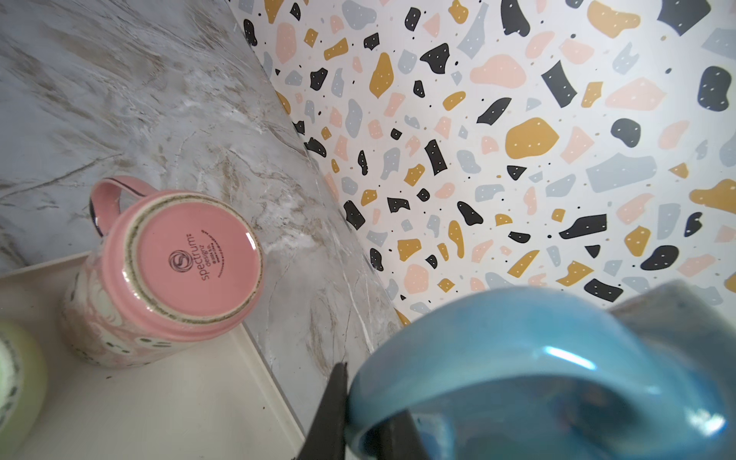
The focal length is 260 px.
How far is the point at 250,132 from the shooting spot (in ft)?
1.311

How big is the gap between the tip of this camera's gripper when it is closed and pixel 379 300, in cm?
40.5

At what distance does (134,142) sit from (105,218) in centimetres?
10.0

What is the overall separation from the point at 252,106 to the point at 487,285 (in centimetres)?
50.4

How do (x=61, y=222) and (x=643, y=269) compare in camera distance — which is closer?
(x=61, y=222)

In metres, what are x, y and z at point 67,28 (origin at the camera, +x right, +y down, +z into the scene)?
(-0.294, -0.186, 0.258)

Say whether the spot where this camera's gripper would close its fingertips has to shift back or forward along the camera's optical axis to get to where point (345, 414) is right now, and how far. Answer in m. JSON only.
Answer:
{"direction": "back", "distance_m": 0.021}

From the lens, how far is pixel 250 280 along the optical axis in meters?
0.169

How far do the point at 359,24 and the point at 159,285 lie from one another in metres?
0.474

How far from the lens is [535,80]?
0.366m

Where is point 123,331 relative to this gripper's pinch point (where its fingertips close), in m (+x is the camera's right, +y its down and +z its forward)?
(-0.120, -0.002, 0.036)

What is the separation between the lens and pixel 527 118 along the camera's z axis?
382 millimetres

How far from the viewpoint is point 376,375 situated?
0.219 ft

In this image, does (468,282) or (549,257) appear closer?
(549,257)

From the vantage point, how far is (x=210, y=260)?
6.21 inches

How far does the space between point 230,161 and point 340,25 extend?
30.0cm

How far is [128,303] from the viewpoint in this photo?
12.0 cm

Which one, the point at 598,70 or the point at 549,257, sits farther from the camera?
the point at 549,257

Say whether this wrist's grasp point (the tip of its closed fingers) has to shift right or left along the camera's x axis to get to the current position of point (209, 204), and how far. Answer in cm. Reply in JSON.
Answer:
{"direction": "left", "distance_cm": 9.7}

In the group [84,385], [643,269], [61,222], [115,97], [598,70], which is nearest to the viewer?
[84,385]

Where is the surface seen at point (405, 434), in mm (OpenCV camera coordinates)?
(10, 47, 62)

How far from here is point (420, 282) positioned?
20.50 inches

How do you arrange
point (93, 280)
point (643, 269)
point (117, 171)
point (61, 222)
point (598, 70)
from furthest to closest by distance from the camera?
1. point (643, 269)
2. point (598, 70)
3. point (117, 171)
4. point (61, 222)
5. point (93, 280)

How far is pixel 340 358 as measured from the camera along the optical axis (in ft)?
1.180

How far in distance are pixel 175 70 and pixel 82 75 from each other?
0.107 m

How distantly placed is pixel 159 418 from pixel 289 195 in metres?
0.288

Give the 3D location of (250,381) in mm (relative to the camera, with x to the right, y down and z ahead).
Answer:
(-110, 142, 254)
